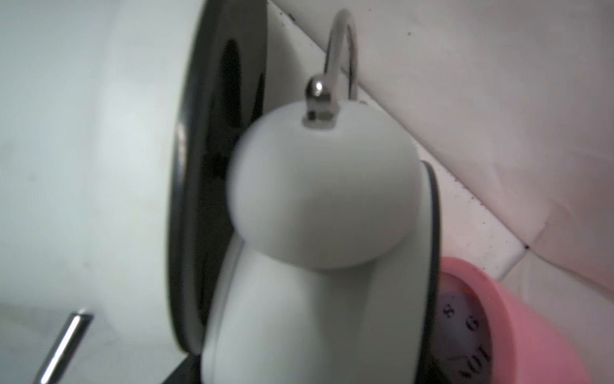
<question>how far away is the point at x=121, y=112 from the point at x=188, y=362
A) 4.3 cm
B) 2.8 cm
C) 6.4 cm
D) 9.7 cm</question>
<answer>C) 6.4 cm</answer>
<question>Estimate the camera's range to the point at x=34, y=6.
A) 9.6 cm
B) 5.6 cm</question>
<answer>B) 5.6 cm</answer>
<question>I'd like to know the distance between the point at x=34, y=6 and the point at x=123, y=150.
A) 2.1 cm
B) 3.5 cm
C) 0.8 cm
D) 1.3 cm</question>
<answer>B) 3.5 cm</answer>
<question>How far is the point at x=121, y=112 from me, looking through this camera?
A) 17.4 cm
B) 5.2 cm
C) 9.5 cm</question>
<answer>B) 5.2 cm</answer>
